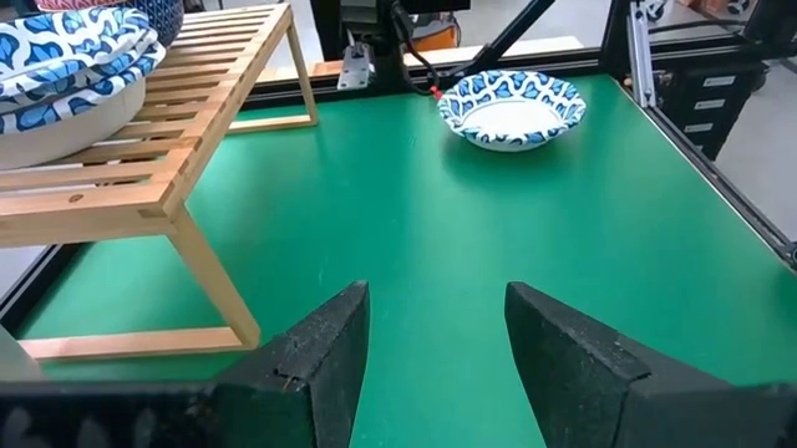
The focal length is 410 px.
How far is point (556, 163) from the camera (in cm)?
48.8
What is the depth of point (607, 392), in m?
0.063
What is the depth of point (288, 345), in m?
0.070
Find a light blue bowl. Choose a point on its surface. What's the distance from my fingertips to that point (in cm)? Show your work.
Where the fingertips would meet: at (439, 298), depth ≈ 11.0 cm
Light blue bowl: at (511, 110), depth ≈ 57.6 cm
Forward = object depth − fingertip depth = 57.6 − 11.0 = 46.6 cm
Right of the fingertips ≈ 14.6 cm
Down from the fingertips ≈ -18.8 cm
Straight-line distance = √(forward² + right² + down²) = √(46.6² + 14.6² + (-18.8)²) = 52.3 cm
